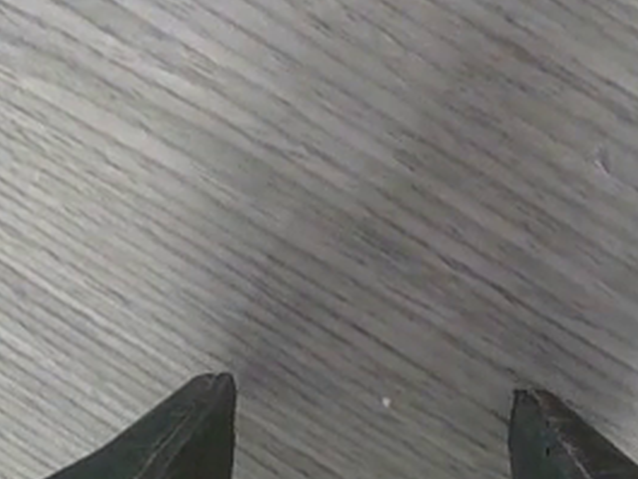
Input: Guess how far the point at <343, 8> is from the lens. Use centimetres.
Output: Approximately 14.7cm
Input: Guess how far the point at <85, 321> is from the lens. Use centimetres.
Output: Approximately 15.9cm
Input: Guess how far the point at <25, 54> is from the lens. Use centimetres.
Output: Approximately 15.6cm
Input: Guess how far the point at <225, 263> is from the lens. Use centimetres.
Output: Approximately 15.4cm
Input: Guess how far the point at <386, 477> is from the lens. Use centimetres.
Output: Approximately 15.3cm
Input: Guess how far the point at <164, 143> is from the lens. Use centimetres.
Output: Approximately 15.4cm
